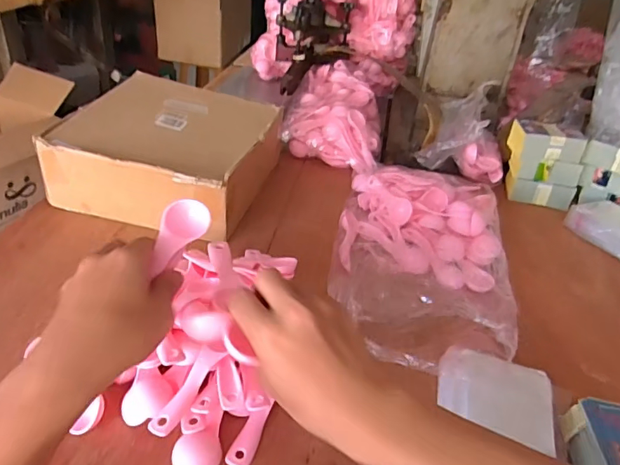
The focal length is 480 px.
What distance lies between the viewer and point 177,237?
386mm

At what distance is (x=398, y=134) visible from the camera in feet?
3.479

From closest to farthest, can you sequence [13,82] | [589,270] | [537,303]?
1. [537,303]
2. [589,270]
3. [13,82]

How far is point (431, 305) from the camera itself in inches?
16.80

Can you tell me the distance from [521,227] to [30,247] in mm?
690

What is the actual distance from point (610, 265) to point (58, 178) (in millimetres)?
778

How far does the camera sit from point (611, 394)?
50.2cm

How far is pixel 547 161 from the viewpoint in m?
0.779

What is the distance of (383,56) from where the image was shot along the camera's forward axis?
1.210 m

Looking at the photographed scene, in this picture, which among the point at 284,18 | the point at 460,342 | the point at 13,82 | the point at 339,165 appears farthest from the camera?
the point at 13,82

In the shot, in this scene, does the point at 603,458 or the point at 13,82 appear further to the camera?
the point at 13,82

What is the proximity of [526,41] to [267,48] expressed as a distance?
67.0 cm

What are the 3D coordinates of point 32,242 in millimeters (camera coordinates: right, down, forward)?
(-351, 12, 613)

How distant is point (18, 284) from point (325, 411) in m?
0.431

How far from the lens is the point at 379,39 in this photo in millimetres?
1194

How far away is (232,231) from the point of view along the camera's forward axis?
664mm

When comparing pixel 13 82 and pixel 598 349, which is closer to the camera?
pixel 598 349

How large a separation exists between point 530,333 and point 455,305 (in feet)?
0.686

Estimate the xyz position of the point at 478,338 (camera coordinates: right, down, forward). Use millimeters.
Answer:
(182, 114, 522)

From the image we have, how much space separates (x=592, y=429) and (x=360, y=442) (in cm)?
23.6

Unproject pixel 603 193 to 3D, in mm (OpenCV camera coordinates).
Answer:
(486, -65, 801)

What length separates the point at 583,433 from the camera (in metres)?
0.419

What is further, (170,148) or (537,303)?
(170,148)
